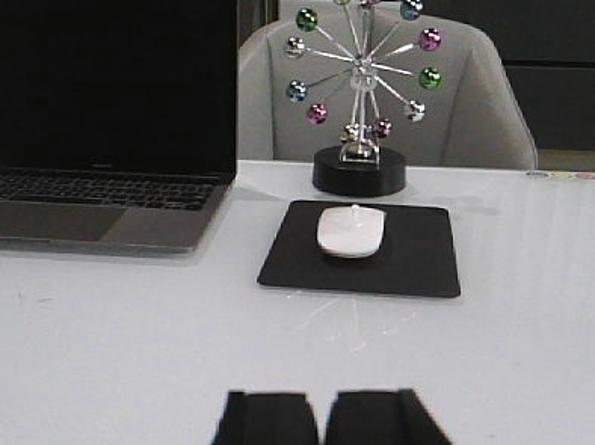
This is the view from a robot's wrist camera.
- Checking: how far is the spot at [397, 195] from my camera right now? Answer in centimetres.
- 80.1 cm
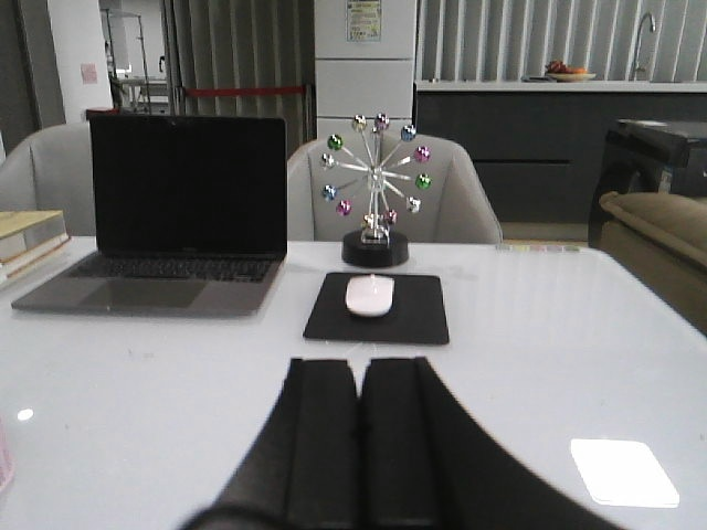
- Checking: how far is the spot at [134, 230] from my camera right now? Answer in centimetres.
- 84.9 cm
